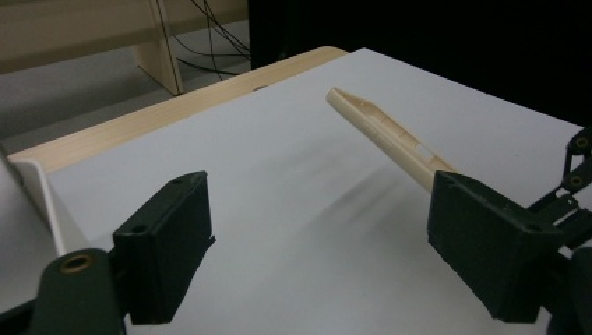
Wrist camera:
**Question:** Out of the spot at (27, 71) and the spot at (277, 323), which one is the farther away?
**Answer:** The spot at (27, 71)

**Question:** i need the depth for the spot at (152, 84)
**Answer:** 73 in

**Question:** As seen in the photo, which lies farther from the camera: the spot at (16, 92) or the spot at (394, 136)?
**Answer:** The spot at (16, 92)

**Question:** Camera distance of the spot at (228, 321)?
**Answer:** 9 in

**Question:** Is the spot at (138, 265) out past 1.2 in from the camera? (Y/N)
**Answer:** Y

